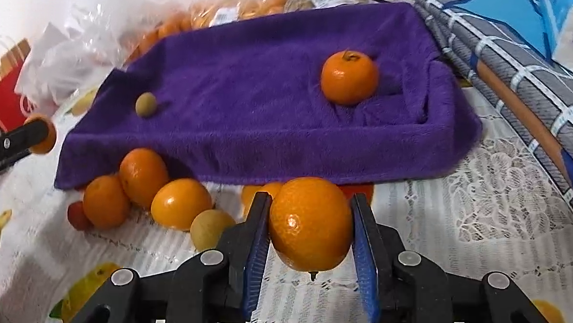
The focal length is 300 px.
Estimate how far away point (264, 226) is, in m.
0.10
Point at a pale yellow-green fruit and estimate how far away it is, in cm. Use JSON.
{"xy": [211, 228], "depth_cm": 14.6}
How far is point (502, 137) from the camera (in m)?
0.18
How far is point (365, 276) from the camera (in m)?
0.08
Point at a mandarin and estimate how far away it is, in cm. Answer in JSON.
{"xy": [349, 77], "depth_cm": 20.8}
